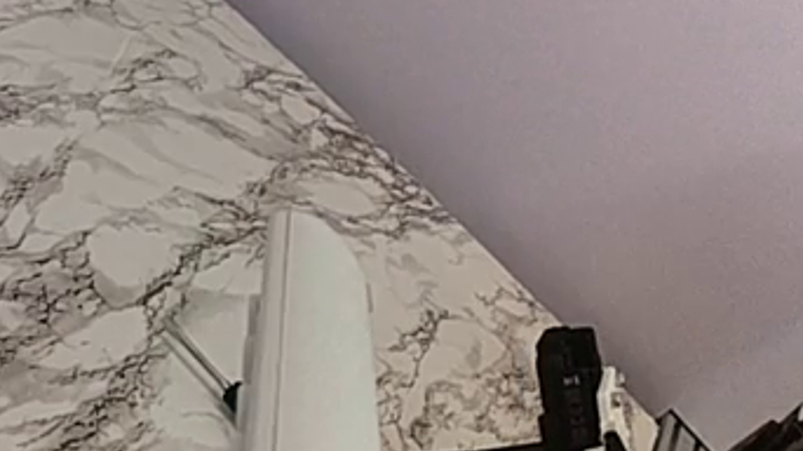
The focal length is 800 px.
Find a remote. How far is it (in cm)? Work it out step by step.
Location: (569, 393)
Edges: (540, 395), (597, 391)
Size in the image = sqrt((597 - 540)**2 + (395 - 391)**2) = 57 px
Actual size ~ 2.4 cm
Distance from the camera = focal length * actual size / size in the image = 800 * 2.4 / 57 = 33.7 cm
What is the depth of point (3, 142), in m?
0.439
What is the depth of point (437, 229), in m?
0.702
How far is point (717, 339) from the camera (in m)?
0.670
